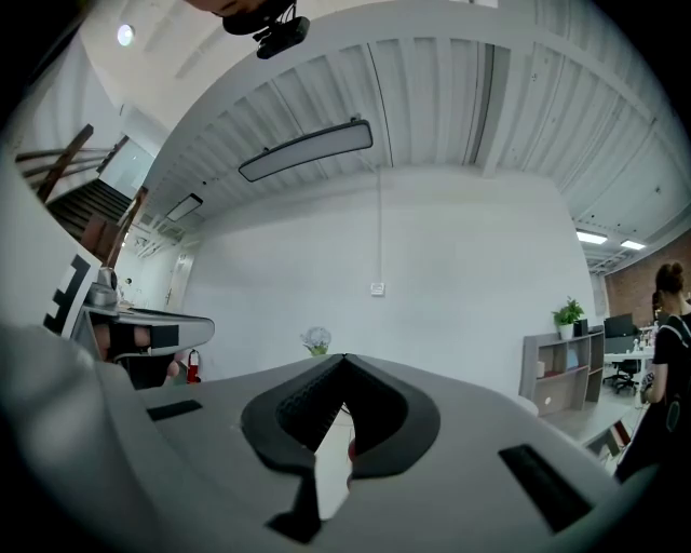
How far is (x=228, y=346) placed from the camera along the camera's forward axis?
137.1 centimetres

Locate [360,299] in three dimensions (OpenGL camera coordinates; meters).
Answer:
(0.095, -0.177, -1.139)

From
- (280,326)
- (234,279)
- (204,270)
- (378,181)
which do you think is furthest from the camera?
(204,270)

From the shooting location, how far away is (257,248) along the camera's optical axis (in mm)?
1633

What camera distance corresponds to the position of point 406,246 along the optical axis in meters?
1.156

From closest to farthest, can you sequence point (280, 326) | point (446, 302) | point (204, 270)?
1. point (446, 302)
2. point (280, 326)
3. point (204, 270)

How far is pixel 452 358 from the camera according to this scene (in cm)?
84.1

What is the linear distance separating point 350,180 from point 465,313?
61.20 inches

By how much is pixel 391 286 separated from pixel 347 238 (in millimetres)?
542

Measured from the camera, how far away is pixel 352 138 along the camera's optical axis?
90.7cm

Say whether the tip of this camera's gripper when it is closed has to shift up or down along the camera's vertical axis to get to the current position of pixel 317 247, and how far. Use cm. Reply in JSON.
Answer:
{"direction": "up", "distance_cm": 28.5}

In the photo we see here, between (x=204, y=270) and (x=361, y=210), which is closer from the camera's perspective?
(x=361, y=210)

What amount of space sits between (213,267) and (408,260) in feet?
7.700

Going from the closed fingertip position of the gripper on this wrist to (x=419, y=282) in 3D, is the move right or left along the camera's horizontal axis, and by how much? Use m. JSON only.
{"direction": "right", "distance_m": 0.501}

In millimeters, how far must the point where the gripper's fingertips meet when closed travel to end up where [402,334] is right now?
1005

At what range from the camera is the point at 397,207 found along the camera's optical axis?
50.37 inches

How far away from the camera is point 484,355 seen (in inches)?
30.69

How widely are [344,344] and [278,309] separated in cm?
65.0

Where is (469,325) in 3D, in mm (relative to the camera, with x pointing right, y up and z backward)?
(777, -324, -870)

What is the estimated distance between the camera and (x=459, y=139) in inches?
39.36

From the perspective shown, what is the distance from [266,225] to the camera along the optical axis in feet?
5.622

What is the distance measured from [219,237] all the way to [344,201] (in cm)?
192.7

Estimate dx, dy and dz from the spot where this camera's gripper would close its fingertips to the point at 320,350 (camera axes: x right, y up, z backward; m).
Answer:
(-0.096, -0.240, -0.487)

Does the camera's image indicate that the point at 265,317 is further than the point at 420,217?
Yes

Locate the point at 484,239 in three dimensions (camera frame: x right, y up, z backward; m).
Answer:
(1.022, 0.264, -0.988)

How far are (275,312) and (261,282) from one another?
0.360m

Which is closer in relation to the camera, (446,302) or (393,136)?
(446,302)
